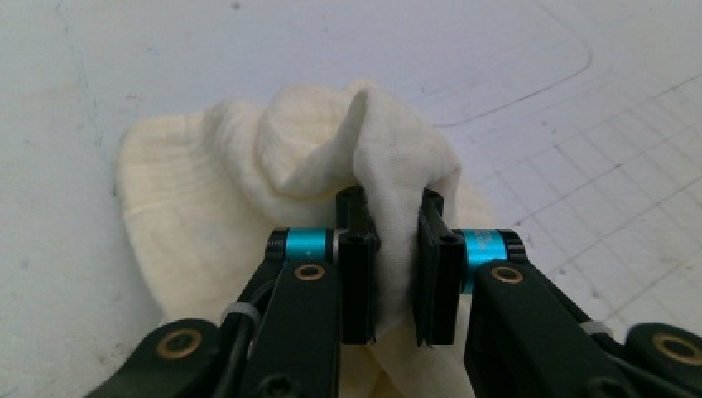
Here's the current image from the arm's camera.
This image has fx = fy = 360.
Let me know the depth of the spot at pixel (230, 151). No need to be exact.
Roughly 15 cm.
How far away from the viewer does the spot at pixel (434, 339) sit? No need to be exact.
Roughly 8 cm.
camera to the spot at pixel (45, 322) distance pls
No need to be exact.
Roughly 12 cm.
